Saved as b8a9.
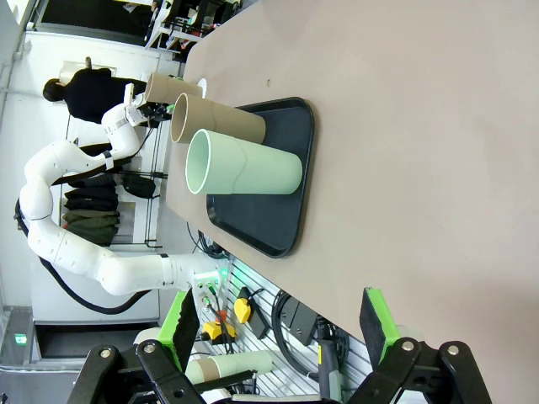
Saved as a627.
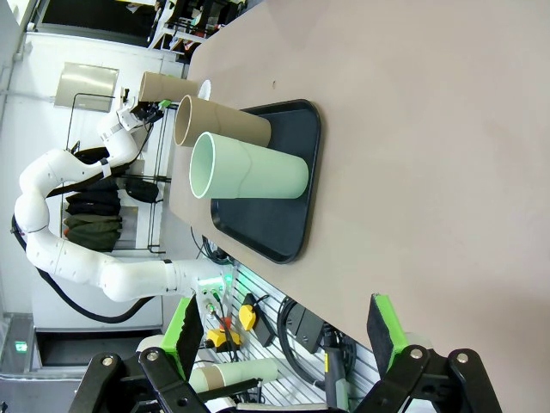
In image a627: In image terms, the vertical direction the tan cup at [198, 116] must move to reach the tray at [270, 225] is down.
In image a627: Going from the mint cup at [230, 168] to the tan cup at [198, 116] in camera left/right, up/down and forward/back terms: 64 millimeters to the left, 95 millimeters up and 81 millimeters forward.
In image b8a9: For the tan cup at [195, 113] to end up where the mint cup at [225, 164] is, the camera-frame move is 62 millimeters to the right, 97 millimeters down and 82 millimeters back.
